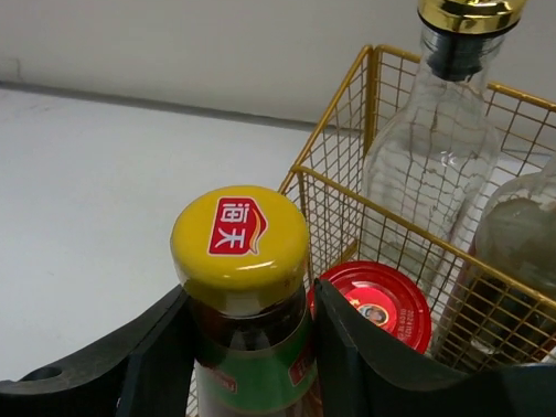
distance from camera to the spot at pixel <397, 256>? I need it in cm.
23.9 centimeters
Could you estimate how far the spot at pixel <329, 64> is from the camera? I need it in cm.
50.7 centimeters
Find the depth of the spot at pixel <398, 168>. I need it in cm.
21.0 centimeters
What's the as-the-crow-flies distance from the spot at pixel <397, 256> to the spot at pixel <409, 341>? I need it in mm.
48 millimeters
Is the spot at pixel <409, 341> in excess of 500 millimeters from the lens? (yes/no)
No
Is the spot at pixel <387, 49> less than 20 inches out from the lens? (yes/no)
Yes
